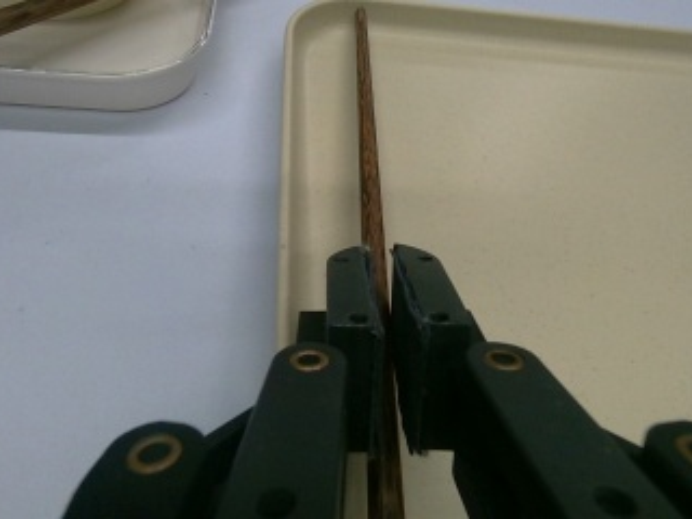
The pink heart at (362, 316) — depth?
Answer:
No pink heart in view, so I can't say.
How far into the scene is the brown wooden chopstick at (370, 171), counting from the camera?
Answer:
14.4 cm
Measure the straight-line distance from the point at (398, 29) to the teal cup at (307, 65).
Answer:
This image doesn't seem to have a teal cup in it.
